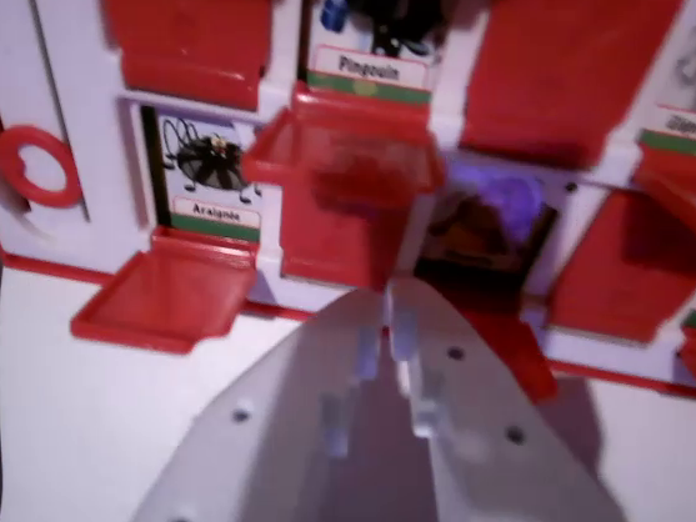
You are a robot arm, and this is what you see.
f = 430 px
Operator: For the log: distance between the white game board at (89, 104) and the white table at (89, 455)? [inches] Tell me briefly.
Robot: My estimate is 3.6 inches.
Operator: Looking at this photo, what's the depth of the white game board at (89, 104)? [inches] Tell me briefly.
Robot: I'd estimate 3.3 inches.
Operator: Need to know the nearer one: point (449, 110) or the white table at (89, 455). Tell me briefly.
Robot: Point (449, 110) is nearer the lens.
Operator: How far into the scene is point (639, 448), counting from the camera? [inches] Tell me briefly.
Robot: Roughly 4.8 inches.
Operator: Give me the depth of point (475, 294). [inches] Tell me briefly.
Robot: Estimated at 4.2 inches.
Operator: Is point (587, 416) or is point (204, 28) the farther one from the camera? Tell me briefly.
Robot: The farther one is point (587, 416).
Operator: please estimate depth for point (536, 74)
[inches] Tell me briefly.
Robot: Roughly 2.9 inches from the viewpoint.
